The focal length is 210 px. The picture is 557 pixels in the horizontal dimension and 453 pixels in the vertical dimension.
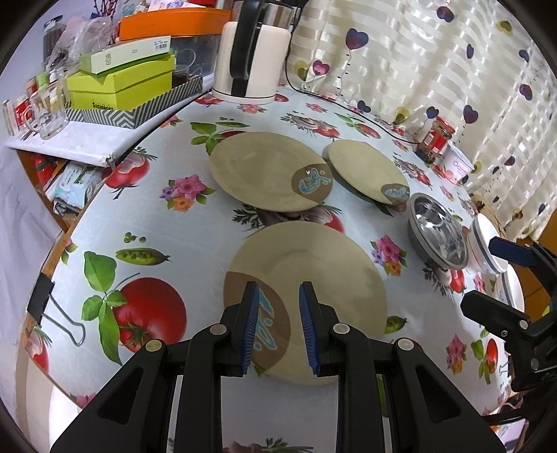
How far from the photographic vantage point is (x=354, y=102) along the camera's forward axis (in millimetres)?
525

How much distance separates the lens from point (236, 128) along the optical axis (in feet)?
1.012

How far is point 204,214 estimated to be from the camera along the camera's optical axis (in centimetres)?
20.5

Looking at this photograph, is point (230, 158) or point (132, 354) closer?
point (132, 354)

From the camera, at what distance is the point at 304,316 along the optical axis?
0.335ft

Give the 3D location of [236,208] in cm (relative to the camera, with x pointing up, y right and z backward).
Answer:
(2.6, -4.2, -21.8)

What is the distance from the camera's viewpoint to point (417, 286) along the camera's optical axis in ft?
0.704

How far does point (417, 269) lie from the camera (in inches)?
9.06

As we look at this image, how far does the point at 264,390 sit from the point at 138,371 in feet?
0.361

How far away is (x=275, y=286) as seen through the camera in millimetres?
177

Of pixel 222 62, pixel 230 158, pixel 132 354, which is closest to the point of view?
pixel 132 354

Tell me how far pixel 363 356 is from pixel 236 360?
0.045 metres

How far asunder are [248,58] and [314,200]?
266 mm

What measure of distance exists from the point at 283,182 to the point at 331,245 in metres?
0.094

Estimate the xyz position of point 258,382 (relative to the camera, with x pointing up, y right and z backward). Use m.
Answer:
(-0.111, -0.014, -0.132)

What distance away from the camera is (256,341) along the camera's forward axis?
0.141 m

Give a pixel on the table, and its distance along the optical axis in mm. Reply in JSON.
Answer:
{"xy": [209, 244], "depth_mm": 189}

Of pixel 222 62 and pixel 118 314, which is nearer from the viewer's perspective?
pixel 118 314
